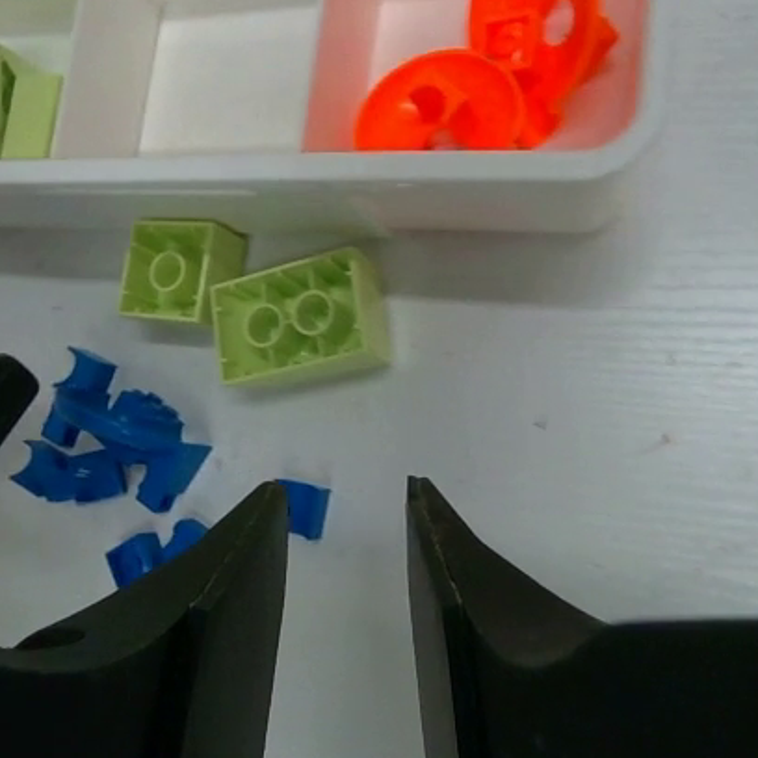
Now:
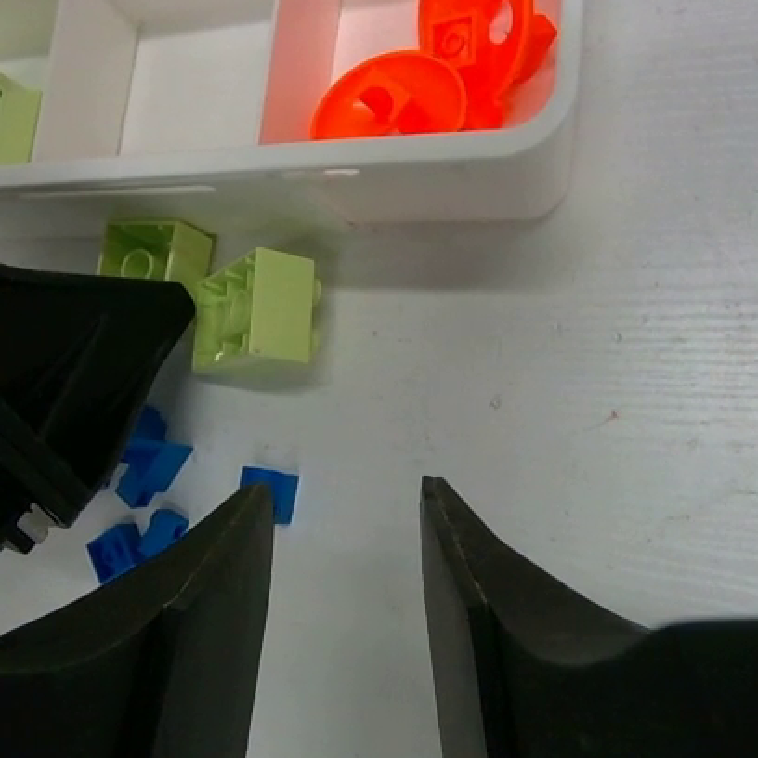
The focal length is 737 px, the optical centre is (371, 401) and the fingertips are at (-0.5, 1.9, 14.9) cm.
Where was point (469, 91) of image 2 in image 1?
[525, 98]
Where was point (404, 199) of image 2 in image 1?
[454, 210]
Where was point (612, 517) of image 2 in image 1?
[661, 544]
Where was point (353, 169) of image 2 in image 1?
[408, 183]
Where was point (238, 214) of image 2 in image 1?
[275, 216]
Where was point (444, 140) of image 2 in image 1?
[508, 158]
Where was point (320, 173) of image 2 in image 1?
[375, 185]
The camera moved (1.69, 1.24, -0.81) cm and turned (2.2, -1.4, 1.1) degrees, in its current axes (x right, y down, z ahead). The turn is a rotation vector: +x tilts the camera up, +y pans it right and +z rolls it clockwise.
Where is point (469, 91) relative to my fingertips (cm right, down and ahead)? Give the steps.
Match in image 1: (525, 98)
Lens distortion: small
Corrected for the turn = (525, 98) rotated by (-2.2, 1.4, -1.1) degrees = (536, 126)
Shift in x = 536 - 469 = 67 px
Pixels from centre = 536 - 371 = 165 px
Depth = (focal length × move right - pixels from centre × move ahead) / shift = (737 × 1.69 - 165 × (-0.81)) / 67 = (1245.53 - (-133.65)) / 67 = 1379.18 / 67 = 20.6 cm
Right of the camera = (x - centre x) × depth / focal length = (469 - 371) × 20.6 / 737 = 2.7 cm
Down from the camera = (y - centre y) × depth / focal length = (91 - 401) × 20.6 / 737 = -8.7 cm
From the fingertips = (right, down, depth) - fingertips = (2.7, -8.7, 20.6) - (-0.5, 1.9, 14.9) = (3.2, -10.6, 5.7) cm
Would closing now pinch that exact spot? no
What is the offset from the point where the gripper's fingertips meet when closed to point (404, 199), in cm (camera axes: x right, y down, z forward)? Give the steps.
Match in image 1: (454, 210)
Lens distortion: small
Corrected for the turn = (454, 210) rotated by (-2.2, 1.4, -1.1) degrees = (468, 238)
Shift in x = 468 - 404 = 64 px
Pixels from centre = 468 - 371 = 97 px
Depth = (focal length × move right - pixels from centre × move ahead) / shift = (737 × 1.69 - 97 × (-0.81)) / 64 = (1245.53 - (-78.57)) / 64 = 1324.1 / 64 = 20.7 cm
Right of the camera = (x - centre x) × depth / focal length = (404 - 371) × 20.7 / 737 = 0.9 cm
Down from the camera = (y - centre y) × depth / focal length = (199 - 401) × 20.7 / 737 = -5.7 cm
From the fingertips = (right, down, depth) - fingertips = (0.9, -5.7, 20.7) - (-0.5, 1.9, 14.9) = (1.4, -7.6, 5.8) cm
Would closing now pinch that exact spot? no
